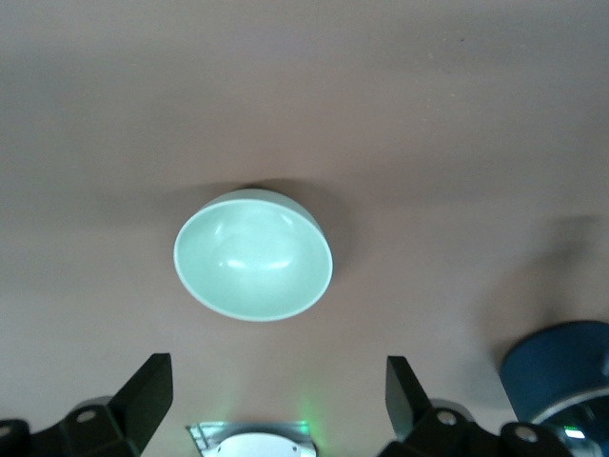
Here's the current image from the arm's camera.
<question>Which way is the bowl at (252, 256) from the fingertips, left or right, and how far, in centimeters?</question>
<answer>left by 4</answer>
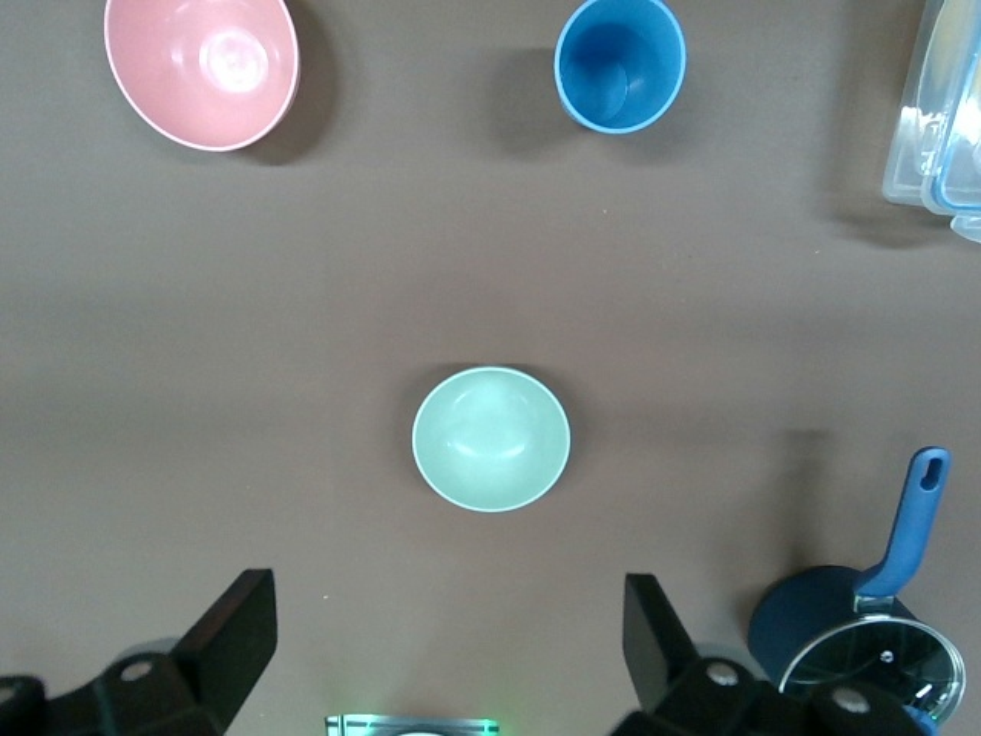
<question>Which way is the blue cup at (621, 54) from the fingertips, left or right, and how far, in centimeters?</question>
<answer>right by 11</answer>
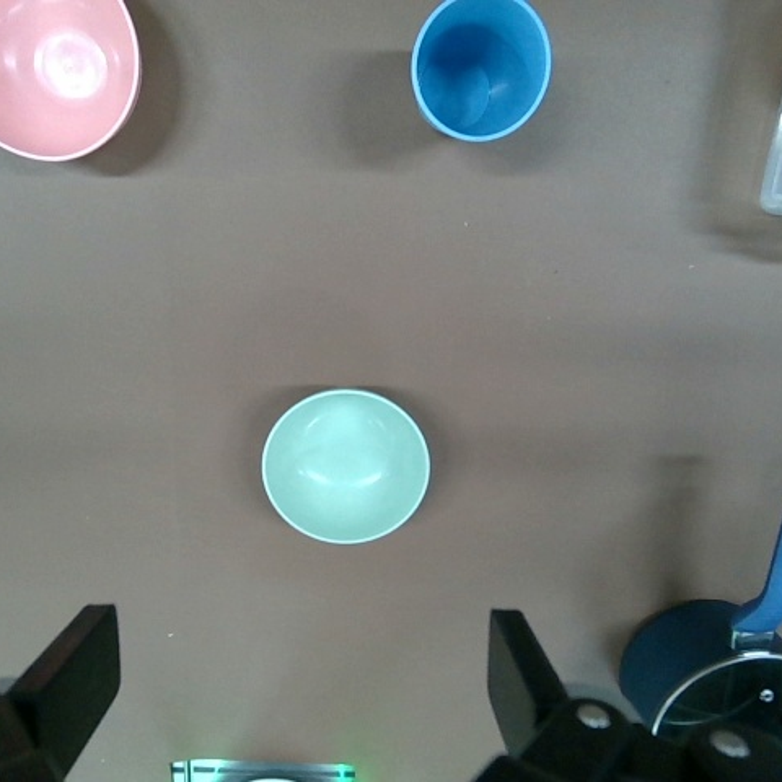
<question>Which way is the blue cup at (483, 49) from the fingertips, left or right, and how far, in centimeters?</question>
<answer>right by 11</answer>
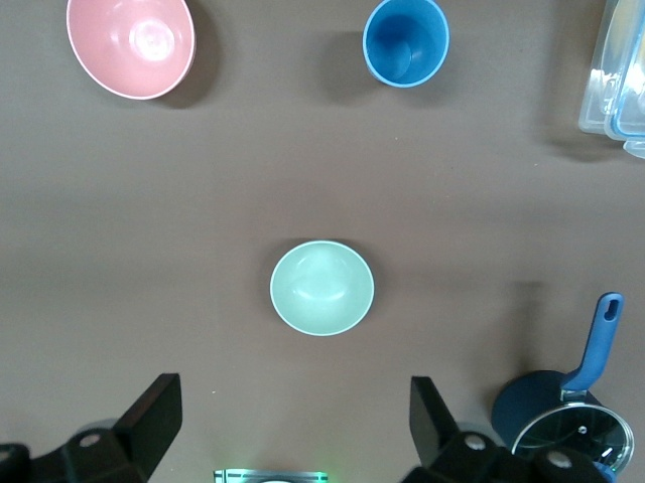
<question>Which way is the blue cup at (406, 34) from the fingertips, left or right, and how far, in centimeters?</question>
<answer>right by 11</answer>
